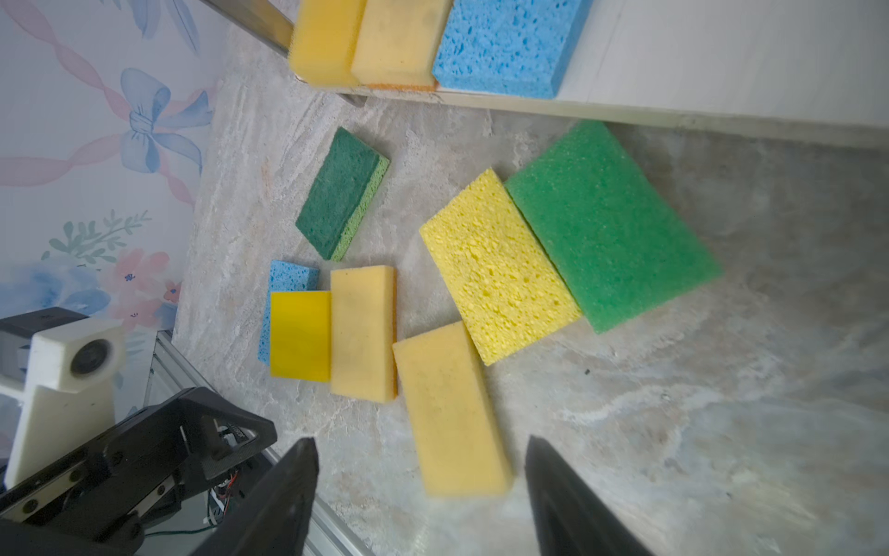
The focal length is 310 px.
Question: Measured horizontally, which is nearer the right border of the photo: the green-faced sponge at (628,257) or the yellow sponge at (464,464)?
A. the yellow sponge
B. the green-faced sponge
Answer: B. the green-faced sponge

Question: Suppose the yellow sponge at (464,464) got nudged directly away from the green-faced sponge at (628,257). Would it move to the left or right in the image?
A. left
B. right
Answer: A. left

